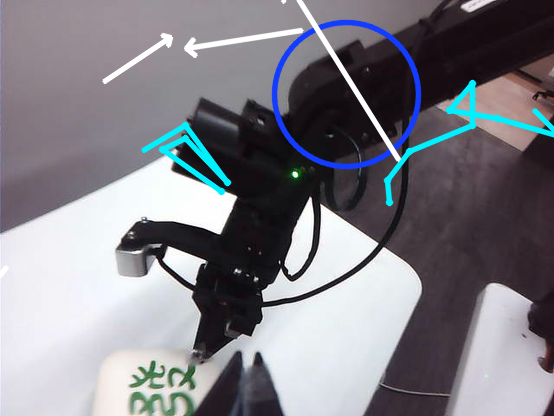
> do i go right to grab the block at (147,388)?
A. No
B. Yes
A
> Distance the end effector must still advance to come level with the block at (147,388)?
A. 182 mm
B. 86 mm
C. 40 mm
A
